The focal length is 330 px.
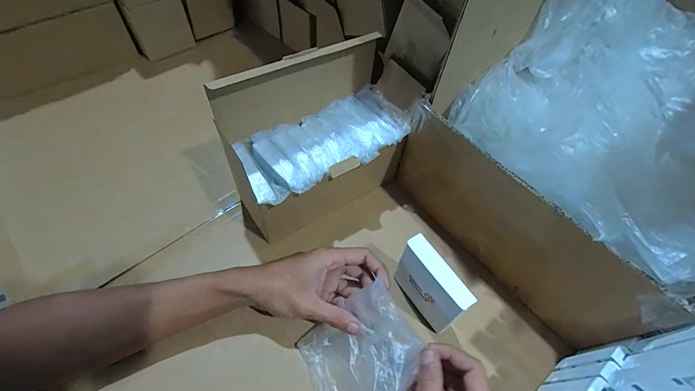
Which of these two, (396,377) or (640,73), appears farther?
(640,73)

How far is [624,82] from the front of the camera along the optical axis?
36.4cm

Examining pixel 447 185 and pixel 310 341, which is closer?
pixel 310 341

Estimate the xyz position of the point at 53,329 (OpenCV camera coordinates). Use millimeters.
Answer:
(-260, 119, 289)

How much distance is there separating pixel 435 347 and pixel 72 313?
0.337 meters

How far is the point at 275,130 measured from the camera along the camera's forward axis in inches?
15.65

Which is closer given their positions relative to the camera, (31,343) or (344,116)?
(31,343)

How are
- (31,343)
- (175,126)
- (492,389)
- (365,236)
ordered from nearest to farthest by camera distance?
(31,343)
(492,389)
(365,236)
(175,126)

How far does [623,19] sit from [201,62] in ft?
2.061

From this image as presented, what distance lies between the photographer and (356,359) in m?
0.330

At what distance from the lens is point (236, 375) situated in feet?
1.108

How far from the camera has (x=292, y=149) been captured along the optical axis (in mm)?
388

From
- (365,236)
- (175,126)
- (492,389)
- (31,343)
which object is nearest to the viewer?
(31,343)

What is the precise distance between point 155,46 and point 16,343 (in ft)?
1.880

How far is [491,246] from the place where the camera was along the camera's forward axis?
397 mm

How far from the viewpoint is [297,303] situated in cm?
32.3

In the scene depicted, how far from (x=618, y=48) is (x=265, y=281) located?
1.534 feet

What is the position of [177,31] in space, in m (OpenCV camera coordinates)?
(-0.330, -0.319, 0.632)

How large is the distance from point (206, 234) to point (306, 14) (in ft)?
1.304

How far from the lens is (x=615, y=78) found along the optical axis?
1.203ft

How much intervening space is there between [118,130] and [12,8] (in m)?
0.221

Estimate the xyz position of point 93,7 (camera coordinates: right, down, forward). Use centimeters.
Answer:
(-40.6, -30.0, 52.1)

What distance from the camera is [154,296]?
314mm
